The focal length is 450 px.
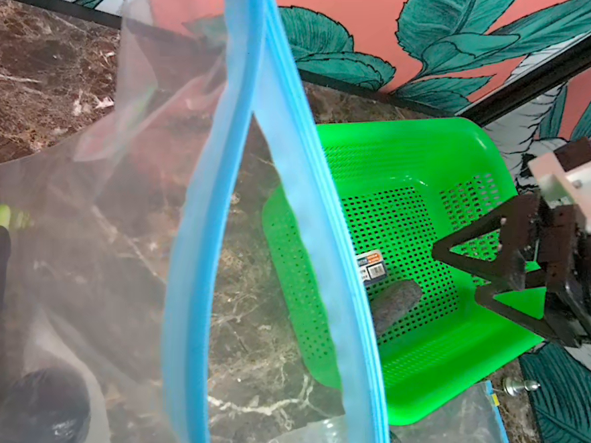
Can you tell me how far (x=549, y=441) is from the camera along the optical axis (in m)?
0.742

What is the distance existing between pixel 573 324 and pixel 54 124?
456 mm

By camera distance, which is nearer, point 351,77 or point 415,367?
point 415,367

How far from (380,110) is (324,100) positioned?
0.364 feet

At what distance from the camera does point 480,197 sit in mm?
653

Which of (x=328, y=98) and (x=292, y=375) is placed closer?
(x=292, y=375)

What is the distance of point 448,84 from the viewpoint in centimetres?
79.1

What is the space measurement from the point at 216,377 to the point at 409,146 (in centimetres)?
35.5

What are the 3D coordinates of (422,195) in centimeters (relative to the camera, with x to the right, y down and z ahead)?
(17.5, -3.4, 68.4)

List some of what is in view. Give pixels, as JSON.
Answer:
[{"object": "clear zip-top bag", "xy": [217, 202]}]

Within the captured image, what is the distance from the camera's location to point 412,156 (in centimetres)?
62.6

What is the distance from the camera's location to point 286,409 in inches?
17.21

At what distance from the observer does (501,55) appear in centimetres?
75.1

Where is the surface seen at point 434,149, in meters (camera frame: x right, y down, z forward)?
(0.175, -0.087, 0.631)

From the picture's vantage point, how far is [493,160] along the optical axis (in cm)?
63.8

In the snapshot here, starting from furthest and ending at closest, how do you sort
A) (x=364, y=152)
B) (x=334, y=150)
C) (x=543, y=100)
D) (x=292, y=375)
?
(x=543, y=100)
(x=364, y=152)
(x=334, y=150)
(x=292, y=375)

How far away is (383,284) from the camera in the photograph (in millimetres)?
574

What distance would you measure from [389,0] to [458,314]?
15.26 inches
